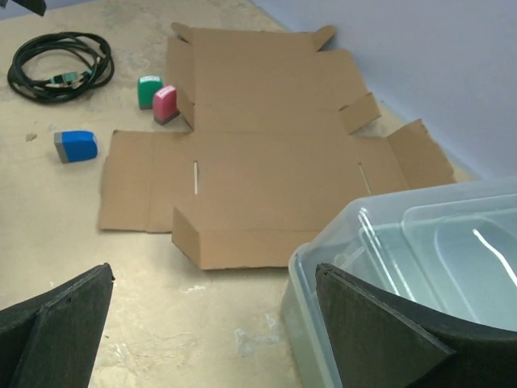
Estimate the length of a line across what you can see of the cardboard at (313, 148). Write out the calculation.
True size ~ 48.2 cm
Endpoints: (112, 145), (440, 150)
Size in the image = sqrt((440 - 112)**2 + (150 - 145)**2) = 328 px
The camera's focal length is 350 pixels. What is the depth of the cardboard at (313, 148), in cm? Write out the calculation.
Distance = focal length * true size / size in the image = 350 * 48.2 / 328 = 51.4 cm
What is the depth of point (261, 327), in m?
0.392
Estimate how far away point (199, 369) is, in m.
0.361
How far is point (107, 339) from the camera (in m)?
0.371
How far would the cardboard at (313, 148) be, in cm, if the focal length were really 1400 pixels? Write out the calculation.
Distance = focal length * true size / size in the image = 1400 * 48.2 / 328 = 205.7 cm
